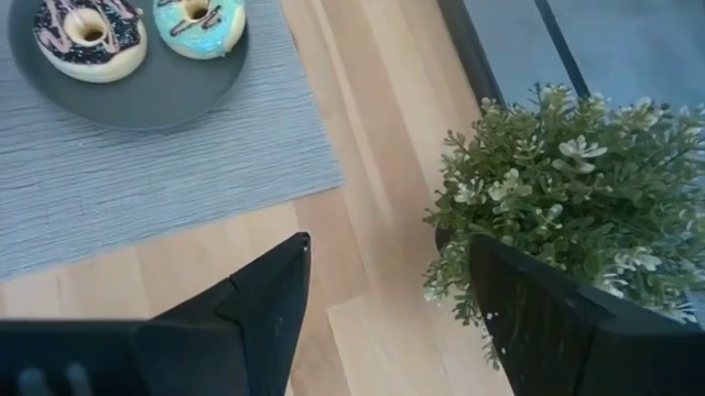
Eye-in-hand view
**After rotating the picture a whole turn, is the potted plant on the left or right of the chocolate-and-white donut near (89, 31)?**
right

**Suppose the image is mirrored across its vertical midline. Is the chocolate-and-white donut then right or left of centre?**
right

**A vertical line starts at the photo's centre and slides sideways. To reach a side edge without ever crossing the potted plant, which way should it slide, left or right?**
left

